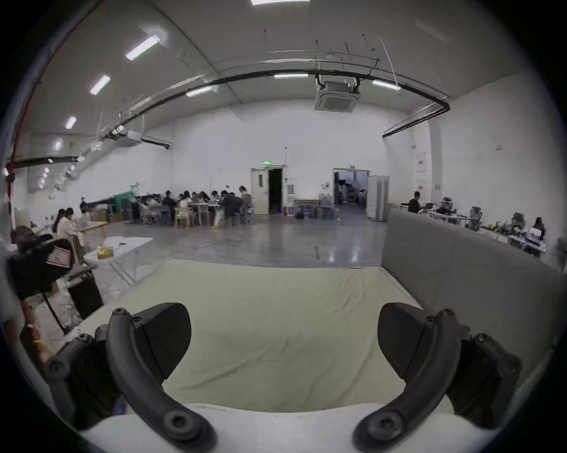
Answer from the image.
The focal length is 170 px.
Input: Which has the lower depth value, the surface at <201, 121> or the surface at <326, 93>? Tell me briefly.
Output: Closer: the surface at <326, 93>
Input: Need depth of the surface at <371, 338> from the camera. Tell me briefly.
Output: 58 cm, roughly.
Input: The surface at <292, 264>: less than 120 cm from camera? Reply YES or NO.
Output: NO
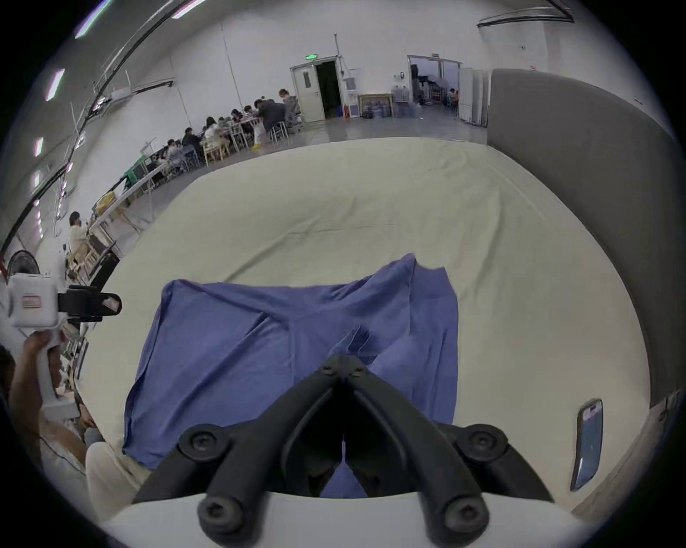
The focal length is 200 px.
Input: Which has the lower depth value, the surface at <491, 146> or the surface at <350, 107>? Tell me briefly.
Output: Closer: the surface at <491, 146>
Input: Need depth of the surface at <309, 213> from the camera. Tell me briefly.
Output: 49 cm, roughly.
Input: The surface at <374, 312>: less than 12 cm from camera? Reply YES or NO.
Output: NO
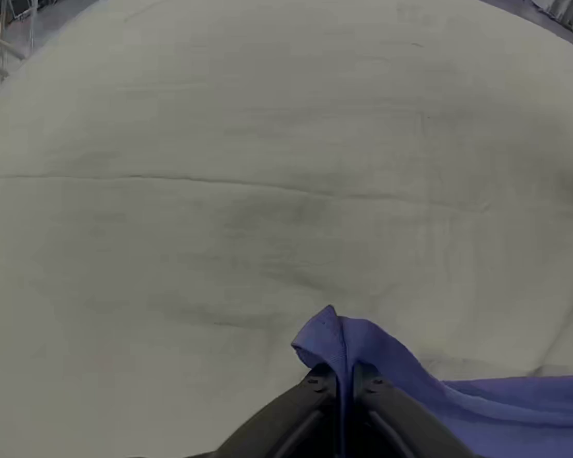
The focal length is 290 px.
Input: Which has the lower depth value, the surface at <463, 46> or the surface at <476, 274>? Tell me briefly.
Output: Closer: the surface at <476, 274>
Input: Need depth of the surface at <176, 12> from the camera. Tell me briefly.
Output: 42 cm, roughly.
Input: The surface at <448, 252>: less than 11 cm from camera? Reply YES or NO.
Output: NO
